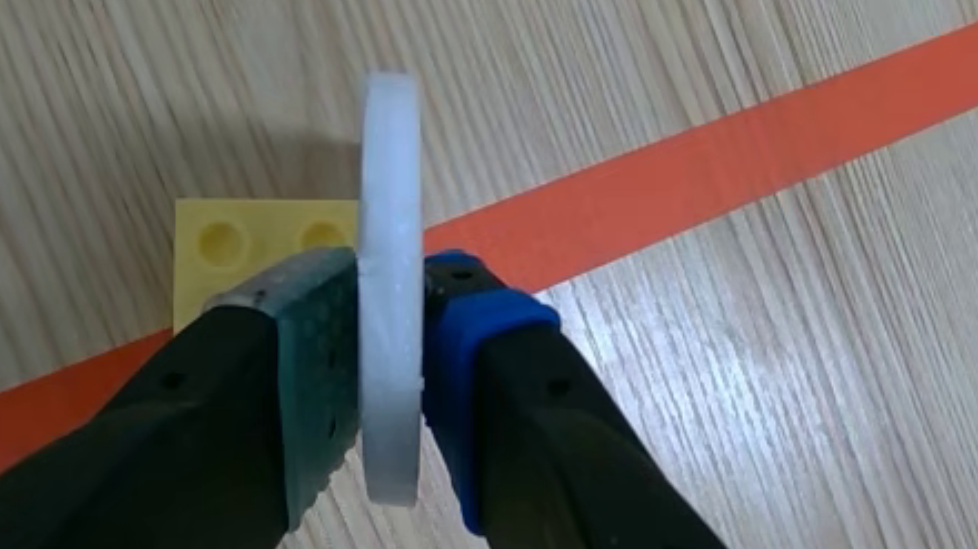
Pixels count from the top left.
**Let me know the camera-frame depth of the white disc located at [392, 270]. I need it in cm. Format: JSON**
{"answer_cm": 9.2}

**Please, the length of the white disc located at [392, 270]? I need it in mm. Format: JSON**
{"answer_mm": 48}

